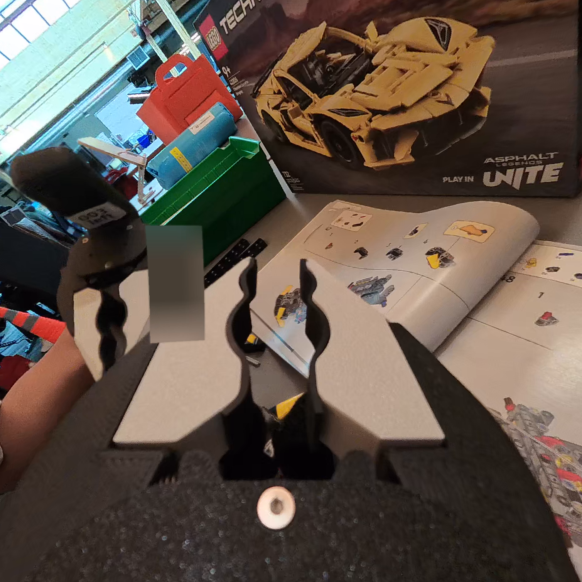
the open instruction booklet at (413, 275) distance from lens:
0.235 m.
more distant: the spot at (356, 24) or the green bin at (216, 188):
The green bin at (216, 188).
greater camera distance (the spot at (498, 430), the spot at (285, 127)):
The spot at (285, 127).
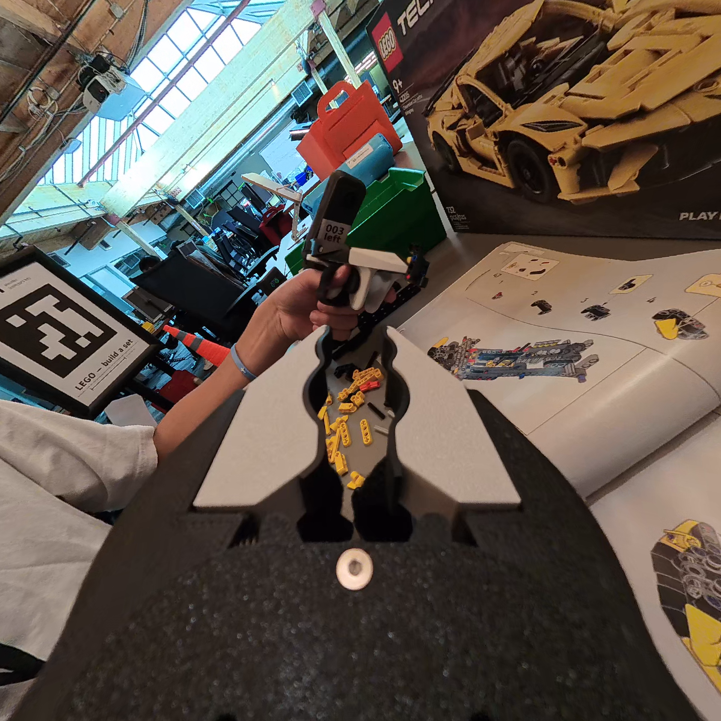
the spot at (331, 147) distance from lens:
1.170 m.
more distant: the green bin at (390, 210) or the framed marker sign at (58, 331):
The framed marker sign.
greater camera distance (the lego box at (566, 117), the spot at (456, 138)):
The spot at (456, 138).
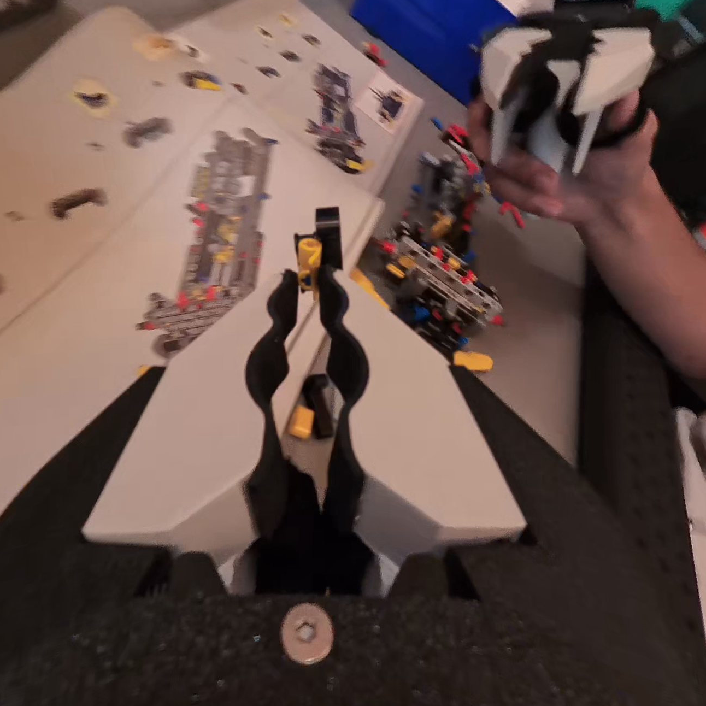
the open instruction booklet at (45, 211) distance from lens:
0.188 m.
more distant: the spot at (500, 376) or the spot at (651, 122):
The spot at (500, 376).
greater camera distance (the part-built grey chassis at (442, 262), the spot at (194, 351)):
The part-built grey chassis at (442, 262).
